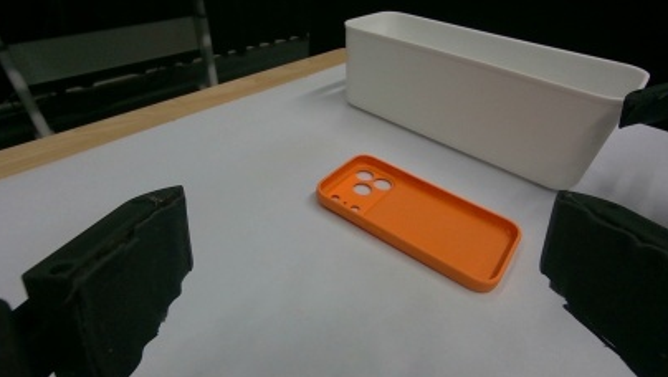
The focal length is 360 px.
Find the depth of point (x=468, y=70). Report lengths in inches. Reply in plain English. From the lens, point (x=468, y=70) is about 12.6 inches away.
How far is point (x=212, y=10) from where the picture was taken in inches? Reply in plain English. The z-distance from the camera to point (x=212, y=10) is 79.0 inches.
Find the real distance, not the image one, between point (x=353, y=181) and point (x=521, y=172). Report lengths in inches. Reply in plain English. Straight-line distance, point (x=353, y=181) to point (x=521, y=172): 6.2 inches.
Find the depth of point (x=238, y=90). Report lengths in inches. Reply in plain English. Relative to the camera, point (x=238, y=90) sits at a depth of 20.3 inches.
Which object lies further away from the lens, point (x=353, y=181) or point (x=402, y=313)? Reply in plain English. Between point (x=353, y=181) and point (x=402, y=313), the one lying at greater depth is point (x=353, y=181).
